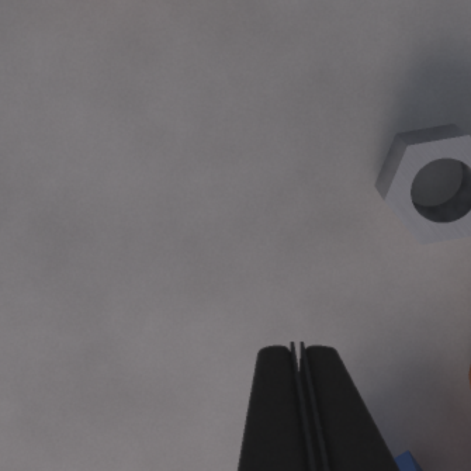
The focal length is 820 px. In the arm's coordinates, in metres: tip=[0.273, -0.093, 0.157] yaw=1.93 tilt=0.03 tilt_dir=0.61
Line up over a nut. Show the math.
Nut: pixel (460, 205)
Going straight down, the gripper lands at: (259, 153)
Offset right in the image ≈ 0.062 m
Offset up in the image ≈ -0.016 m
Image right, in the arm's axes = (cos(yaw), sin(yaw)) = (cos(1.93), sin(1.93)) = (-0.352, 0.936)
Image up, in the arm's axes = (-sin(yaw), cos(yaw)) = (-0.936, -0.352)
Move = offset right × image right + offset up × image up = 0.062 × (-0.352, 0.936) + (-0.016) × (-0.936, -0.352) = (-0.007, 0.064) m
New position = tip + move = (0.273, -0.093) + (-0.007, 0.064) = (0.266, -0.029) m
Distance to move = √((-0.007)² + 0.064²) = 0.064 m
Lined up before moving (within 0.02 m)? 0.064 ≥ 0.02, so no
